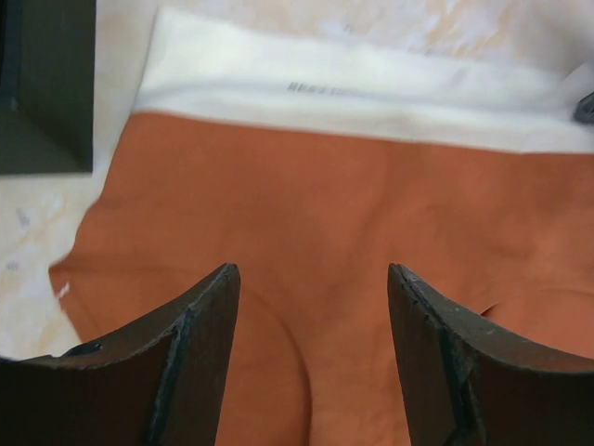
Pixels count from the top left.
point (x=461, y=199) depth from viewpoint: 24.5 centimeters
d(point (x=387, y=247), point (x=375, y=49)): 13.2 centimeters
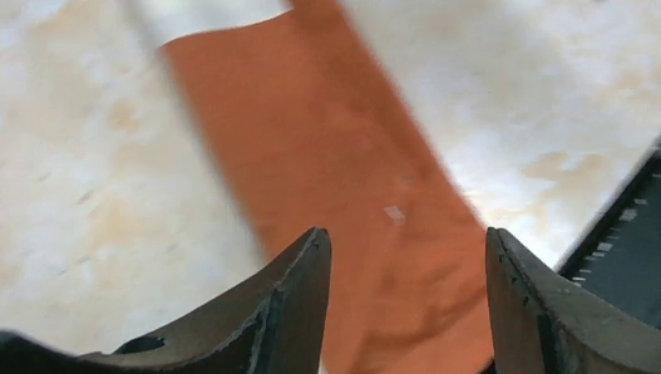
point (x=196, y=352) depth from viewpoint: 7.2 centimeters
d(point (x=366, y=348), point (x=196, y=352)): 20.3 centimeters
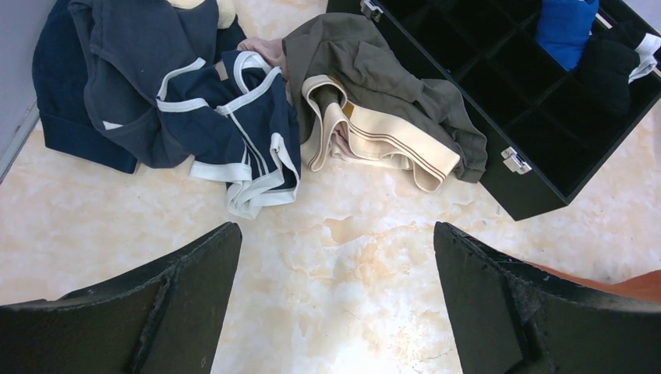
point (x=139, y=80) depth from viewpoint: 31.4 centimeters
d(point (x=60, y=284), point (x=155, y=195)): 10.8 centimeters
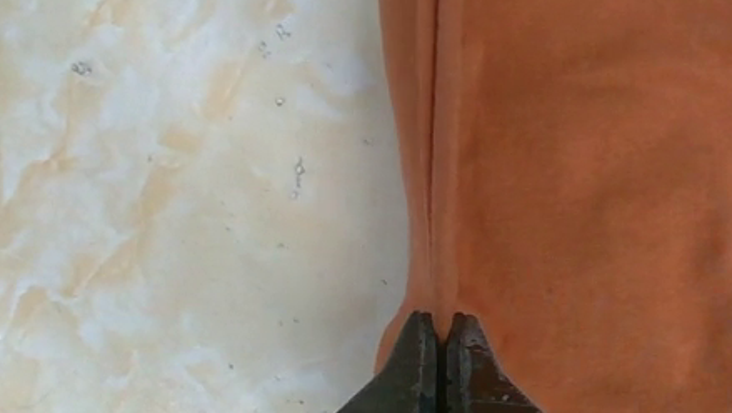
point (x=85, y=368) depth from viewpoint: 21.4 centimeters
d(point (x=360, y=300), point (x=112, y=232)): 7.3 centimeters
